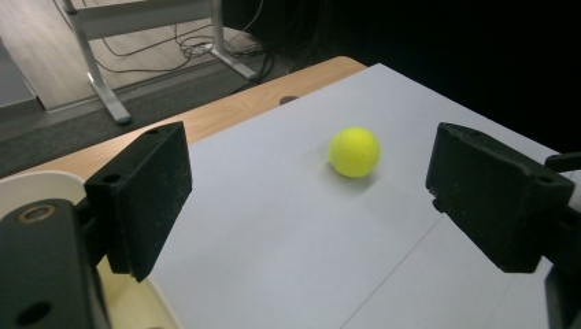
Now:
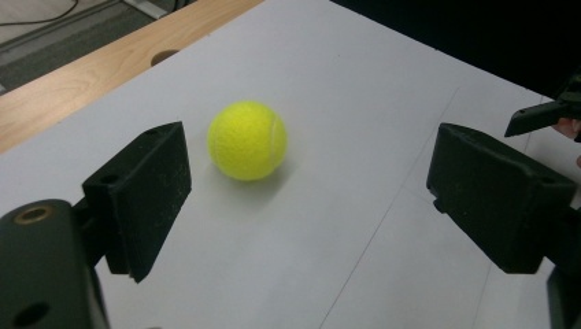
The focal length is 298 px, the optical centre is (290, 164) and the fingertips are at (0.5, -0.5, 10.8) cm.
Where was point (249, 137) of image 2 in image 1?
[361, 145]
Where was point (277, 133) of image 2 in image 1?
[377, 147]
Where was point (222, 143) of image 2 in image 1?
[343, 147]
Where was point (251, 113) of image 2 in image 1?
[363, 132]
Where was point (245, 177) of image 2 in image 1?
[351, 174]
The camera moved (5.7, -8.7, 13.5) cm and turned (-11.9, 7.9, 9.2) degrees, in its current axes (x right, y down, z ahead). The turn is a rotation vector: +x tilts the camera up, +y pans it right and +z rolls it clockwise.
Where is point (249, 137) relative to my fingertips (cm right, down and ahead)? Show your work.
Same point in image 1: (361, 145)
Lens distortion: small
With the camera's turn undone = (361, 145) rotated by (11.9, -7.9, -9.2) degrees = (312, 74)
Disparity in x = 312 - 249 = 63 px
Pixels from centre = 312 - 290 = 22 px
Depth = (focal length · move right - pixels from centre · move ahead) / disparity = (298 · 5.7 - 22 · 13.5) / 63 = (1698.6 - 297) / 63 = 1401.6 / 63 = 22.2 cm
Right of the camera = (x - centre x) · depth / focal length = (249 - 290) · 22.2 / 298 = -3.1 cm
Down from the camera = (y - centre y) · depth / focal length = (137 - 164) · 22.2 / 298 = -2.0 cm
From the fingertips = (right, down, depth) - fingertips = (-3.1, -2.0, 22.2) - (0.5, -0.5, 10.8) = (-3.6, -1.5, 11.4) cm
Between the fingers? no
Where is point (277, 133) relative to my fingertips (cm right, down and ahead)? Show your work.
Same point in image 1: (377, 147)
Lens distortion: small
With the camera's turn undone = (377, 147) rotated by (11.9, -7.9, -9.2) degrees = (328, 74)
Disparity in y = 74 - 133 = -59 px
Pixels from centre = 74 - 164 = -90 px
Depth = (focal length · move down - pixels from centre · move ahead) / disparity = (298 · (-8.7) - (-90) · 13.5) / (-59) = (-2592.6 - (-1215)) / (-59) = -1377.6 / (-59) = 23.3 cm
Right of the camera = (x - centre x) · depth / focal length = (277 - 290) · 23.3 / 298 = -1.0 cm
Down from the camera = (y - centre y) · depth / focal length = (133 - 164) · 23.3 / 298 = -2.4 cm
From the fingertips = (right, down, depth) - fingertips = (-1.0, -2.4, 23.3) - (0.5, -0.5, 10.8) = (-1.5, -1.9, 12.5) cm
Between the fingers? no
